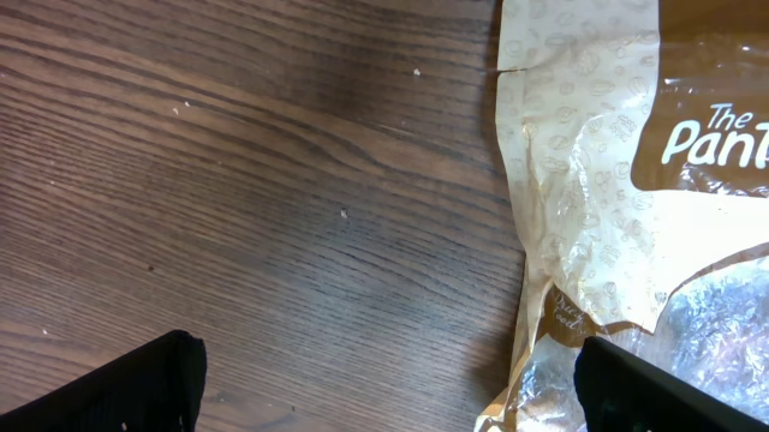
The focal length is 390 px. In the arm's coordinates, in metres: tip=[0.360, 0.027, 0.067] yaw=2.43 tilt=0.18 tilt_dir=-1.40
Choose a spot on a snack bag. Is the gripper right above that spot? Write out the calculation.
Snack bag: at (633, 85)
Where the gripper would land: (407, 237)
Offset right in the picture ≈ 0.066 m
Offset up in the picture ≈ 0.062 m
Picture right, in the arm's axes = (cos(yaw), sin(yaw)) = (cos(2.43), sin(2.43)) = (-0.757, 0.653)
Picture up, in the arm's axes = (-sin(yaw), cos(yaw)) = (-0.653, -0.757)
Move = offset right × picture right + offset up × picture up = 0.066 × (-0.757, 0.653) + 0.062 × (-0.653, -0.757) = (-0.090, -0.004) m
Goal = tip + move = (0.360, 0.027) + (-0.090, -0.004) = (0.270, 0.023) m
Distance to move = √((-0.090)² + (-0.004)²) = 0.090 m
Lined up (within 0.02 m)? 0.090 ≥ 0.02, so no
